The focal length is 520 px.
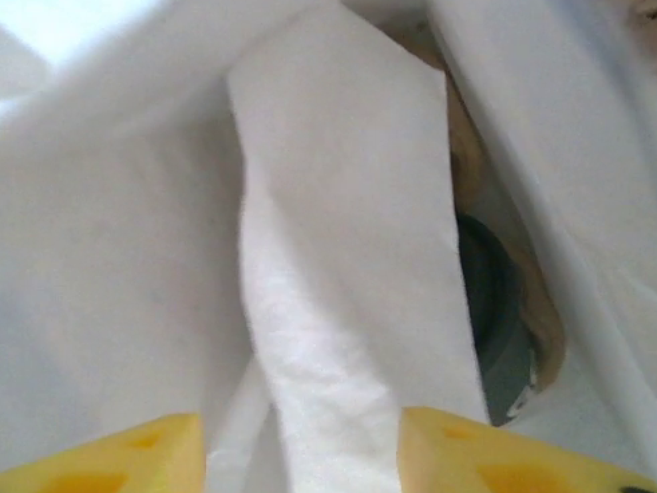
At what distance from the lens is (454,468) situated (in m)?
0.070

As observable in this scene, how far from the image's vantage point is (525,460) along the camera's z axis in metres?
0.073

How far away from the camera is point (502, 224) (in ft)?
1.001

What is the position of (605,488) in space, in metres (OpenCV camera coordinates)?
(0.033, 0.029, 0.065)

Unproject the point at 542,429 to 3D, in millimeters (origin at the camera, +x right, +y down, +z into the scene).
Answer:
(133, 114, 334)

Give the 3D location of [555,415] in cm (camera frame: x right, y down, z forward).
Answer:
(14.0, 10.5, 33.2)

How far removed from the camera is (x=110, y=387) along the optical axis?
0.452ft

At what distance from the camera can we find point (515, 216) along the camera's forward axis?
0.991 feet

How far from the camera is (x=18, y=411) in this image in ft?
0.381

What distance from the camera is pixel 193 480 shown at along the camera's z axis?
0.086 metres

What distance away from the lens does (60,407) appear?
12.4cm

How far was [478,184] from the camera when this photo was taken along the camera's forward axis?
11.75 inches
